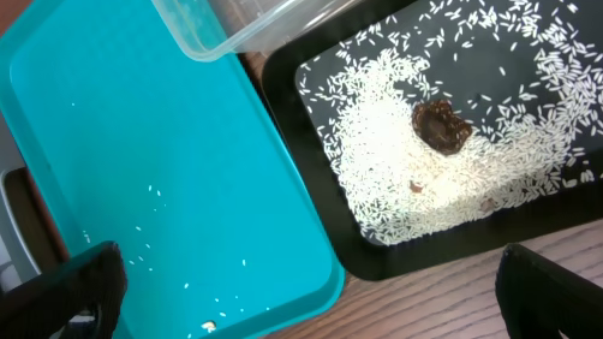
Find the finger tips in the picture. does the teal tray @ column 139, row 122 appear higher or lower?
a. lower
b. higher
b
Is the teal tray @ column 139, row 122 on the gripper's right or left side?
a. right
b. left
b
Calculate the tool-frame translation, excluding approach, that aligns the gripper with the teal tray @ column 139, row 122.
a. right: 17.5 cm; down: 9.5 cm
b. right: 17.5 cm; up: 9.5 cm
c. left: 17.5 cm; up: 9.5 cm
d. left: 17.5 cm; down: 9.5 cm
d
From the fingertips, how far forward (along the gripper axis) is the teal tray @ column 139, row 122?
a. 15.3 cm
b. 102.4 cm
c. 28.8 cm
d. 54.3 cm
c
